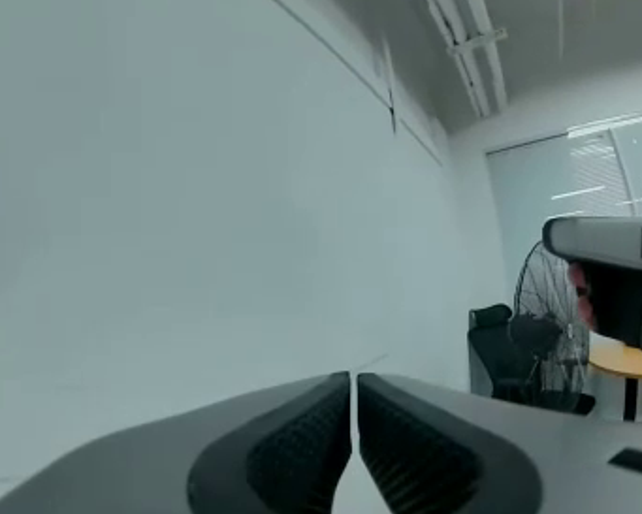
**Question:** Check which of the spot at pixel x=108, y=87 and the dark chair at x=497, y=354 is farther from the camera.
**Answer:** the dark chair at x=497, y=354

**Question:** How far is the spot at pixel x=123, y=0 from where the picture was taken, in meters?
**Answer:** 0.345 m

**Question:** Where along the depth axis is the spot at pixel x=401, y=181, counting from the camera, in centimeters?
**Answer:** 122.0 cm

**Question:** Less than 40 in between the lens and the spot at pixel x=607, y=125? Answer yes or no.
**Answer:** no

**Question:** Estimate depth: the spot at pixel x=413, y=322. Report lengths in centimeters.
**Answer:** 112.2 cm

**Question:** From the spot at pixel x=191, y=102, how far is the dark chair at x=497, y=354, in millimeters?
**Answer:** 2102 mm

